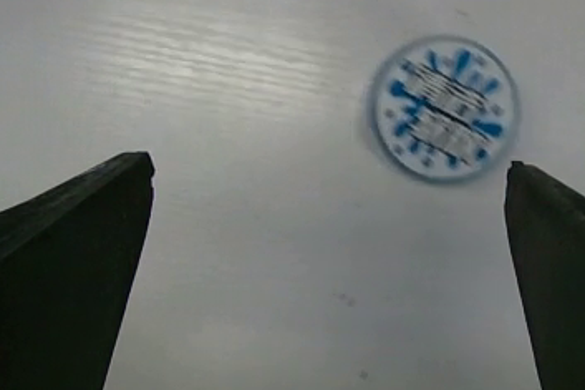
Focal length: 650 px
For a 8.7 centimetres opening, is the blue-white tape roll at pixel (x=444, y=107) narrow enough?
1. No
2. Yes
2
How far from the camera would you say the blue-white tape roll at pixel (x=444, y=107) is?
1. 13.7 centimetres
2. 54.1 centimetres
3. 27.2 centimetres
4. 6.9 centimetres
3
